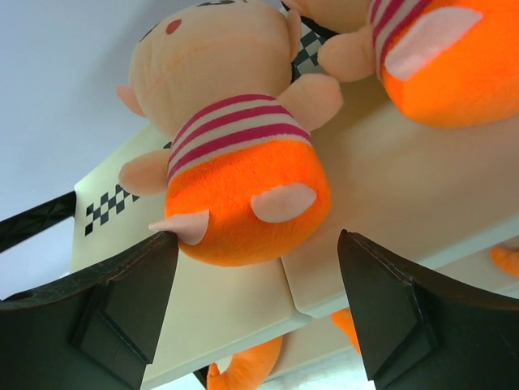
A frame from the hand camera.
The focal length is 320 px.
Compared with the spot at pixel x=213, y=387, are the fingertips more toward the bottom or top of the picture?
top
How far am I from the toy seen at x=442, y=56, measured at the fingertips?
4.0 inches
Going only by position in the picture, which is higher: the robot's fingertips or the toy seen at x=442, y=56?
the toy seen at x=442, y=56
